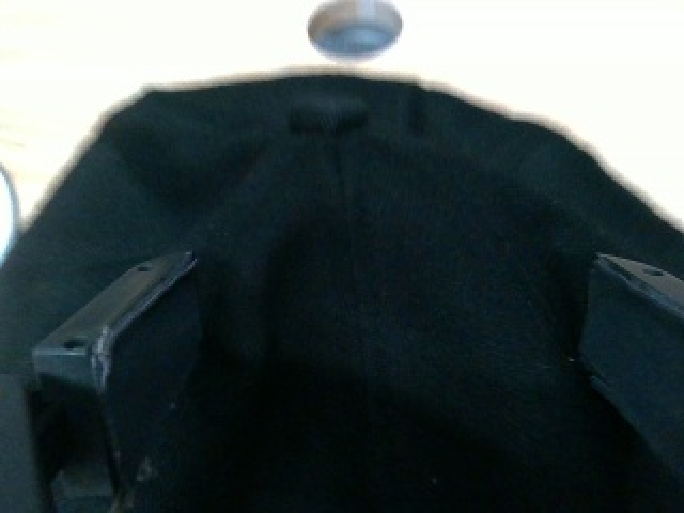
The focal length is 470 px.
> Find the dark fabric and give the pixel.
x=392, y=278
